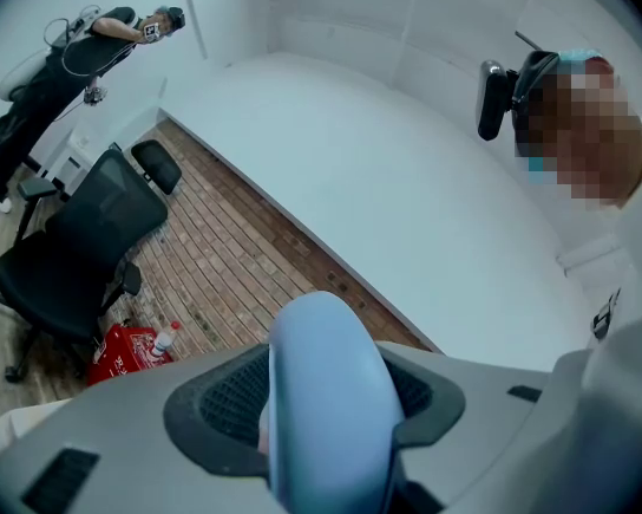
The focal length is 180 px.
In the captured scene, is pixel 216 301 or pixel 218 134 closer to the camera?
pixel 216 301

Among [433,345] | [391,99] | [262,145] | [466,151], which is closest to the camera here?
[433,345]

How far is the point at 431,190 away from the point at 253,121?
1277 mm

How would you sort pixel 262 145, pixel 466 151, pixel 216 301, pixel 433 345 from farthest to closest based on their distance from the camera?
pixel 466 151
pixel 262 145
pixel 216 301
pixel 433 345

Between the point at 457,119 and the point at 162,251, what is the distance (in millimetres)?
2725

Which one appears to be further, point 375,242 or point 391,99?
point 391,99

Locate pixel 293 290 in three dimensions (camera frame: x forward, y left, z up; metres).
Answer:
(0.840, 0.133, -0.159)

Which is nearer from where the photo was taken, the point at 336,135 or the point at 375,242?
the point at 375,242

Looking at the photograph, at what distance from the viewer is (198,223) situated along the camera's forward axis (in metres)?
0.92

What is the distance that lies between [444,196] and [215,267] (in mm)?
1346

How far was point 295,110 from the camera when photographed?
110.2cm

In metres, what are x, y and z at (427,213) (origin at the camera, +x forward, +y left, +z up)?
(0.860, -0.570, 0.233)

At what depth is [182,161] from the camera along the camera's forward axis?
109.6cm

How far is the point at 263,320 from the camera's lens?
30.77 inches

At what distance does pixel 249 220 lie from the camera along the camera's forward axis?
0.94 metres

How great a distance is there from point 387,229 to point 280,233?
1.786 ft

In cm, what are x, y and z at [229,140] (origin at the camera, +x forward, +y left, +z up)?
(96.9, 59.8, 77.3)

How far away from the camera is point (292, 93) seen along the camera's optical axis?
47.16 inches

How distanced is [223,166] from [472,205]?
1.68 metres

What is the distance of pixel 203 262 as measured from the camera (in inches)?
33.32

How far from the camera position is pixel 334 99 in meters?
1.19

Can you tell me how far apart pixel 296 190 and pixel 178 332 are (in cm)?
94.9

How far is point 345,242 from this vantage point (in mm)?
776
